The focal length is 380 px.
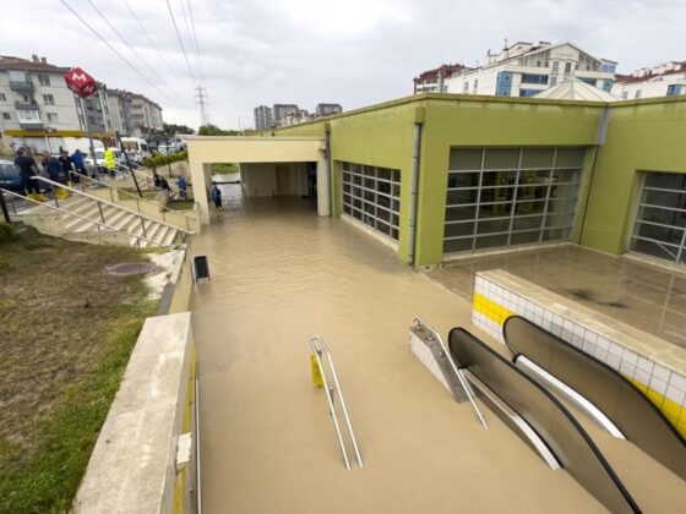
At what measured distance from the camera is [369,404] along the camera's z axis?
5.14m

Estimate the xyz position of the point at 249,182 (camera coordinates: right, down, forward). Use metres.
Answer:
(-5.80, -4.63, 23.70)

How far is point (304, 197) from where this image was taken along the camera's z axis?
77.4 ft

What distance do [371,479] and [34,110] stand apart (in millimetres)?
66238

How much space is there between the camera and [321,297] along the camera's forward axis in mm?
8615

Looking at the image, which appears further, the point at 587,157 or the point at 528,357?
the point at 587,157

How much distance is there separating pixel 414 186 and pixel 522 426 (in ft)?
22.4

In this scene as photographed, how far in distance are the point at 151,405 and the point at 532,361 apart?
496cm

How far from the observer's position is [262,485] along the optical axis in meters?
3.95

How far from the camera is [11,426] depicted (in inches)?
140

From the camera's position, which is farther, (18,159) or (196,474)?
(18,159)

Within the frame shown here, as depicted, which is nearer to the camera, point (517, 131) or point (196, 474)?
point (196, 474)

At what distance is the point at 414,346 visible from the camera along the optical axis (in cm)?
621

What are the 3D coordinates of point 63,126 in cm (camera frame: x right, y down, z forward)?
(-3844, -1798, 5322)

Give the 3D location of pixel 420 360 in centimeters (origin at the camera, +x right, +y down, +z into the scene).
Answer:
(126, 167, 603)

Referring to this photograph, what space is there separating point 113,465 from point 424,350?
14.1 ft

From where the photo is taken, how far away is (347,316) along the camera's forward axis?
7728 millimetres

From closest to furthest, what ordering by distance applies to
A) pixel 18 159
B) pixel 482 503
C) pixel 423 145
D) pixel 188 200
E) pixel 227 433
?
pixel 482 503, pixel 227 433, pixel 423 145, pixel 18 159, pixel 188 200

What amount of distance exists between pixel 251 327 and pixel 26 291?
378 centimetres

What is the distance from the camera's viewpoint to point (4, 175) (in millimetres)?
13988

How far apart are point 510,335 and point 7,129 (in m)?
68.1

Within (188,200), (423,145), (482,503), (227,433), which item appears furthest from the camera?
(188,200)

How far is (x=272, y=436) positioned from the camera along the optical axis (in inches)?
182
